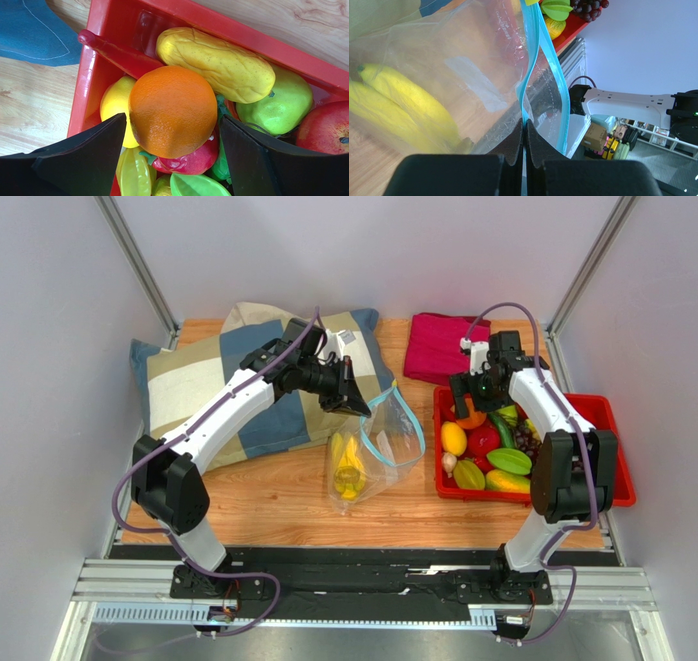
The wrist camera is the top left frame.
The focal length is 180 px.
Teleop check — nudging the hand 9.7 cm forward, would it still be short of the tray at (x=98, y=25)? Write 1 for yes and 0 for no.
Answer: 0
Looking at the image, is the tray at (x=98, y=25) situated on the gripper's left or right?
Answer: left
